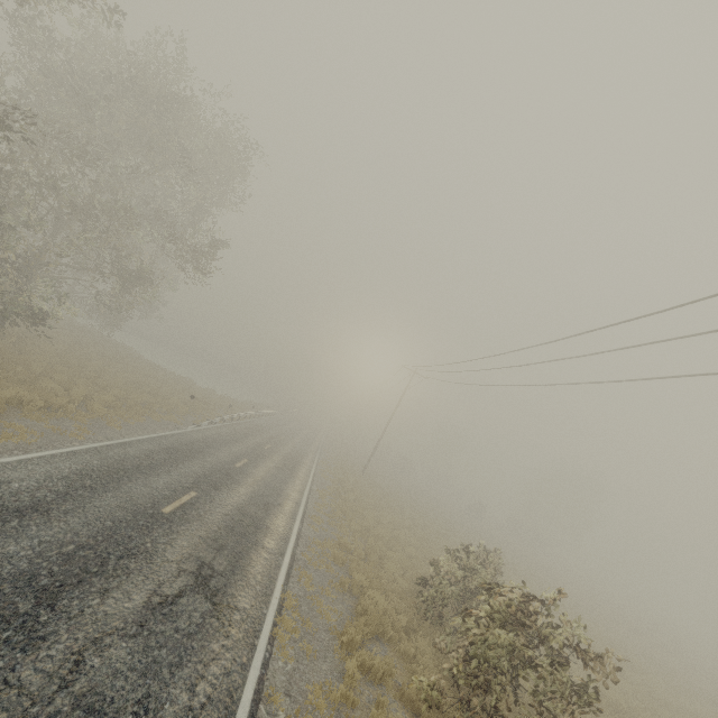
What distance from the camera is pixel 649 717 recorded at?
41.2 ft

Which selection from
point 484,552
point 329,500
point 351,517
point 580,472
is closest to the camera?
point 484,552

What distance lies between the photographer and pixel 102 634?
212 inches

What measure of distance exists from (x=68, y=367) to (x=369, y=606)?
1856 centimetres

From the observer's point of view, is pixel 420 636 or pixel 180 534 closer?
pixel 180 534

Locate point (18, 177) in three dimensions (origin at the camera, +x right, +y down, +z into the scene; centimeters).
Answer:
(-1353, -720, 1427)

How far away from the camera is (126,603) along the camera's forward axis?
6.17 meters

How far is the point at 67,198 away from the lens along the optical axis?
51.7 feet

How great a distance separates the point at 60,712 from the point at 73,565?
2.70 meters

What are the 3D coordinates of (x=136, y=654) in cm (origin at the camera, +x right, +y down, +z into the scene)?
(-334, 443, 538)

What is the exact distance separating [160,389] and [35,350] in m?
7.72

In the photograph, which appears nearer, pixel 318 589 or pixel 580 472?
pixel 318 589

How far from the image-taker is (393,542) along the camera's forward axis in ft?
60.2

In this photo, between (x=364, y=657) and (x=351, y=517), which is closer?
(x=364, y=657)

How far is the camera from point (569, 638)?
727cm

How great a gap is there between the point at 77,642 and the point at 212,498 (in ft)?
23.4

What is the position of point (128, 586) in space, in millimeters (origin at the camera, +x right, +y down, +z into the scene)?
(-4209, 4148, 6555)

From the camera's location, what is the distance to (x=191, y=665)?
18.7ft

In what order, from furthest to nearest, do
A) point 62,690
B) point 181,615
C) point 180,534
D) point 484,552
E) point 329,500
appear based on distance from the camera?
point 329,500 > point 484,552 > point 180,534 > point 181,615 > point 62,690

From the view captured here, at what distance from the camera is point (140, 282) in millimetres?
21750

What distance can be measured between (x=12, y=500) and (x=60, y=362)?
15229 mm

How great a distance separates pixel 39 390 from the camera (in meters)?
12.8
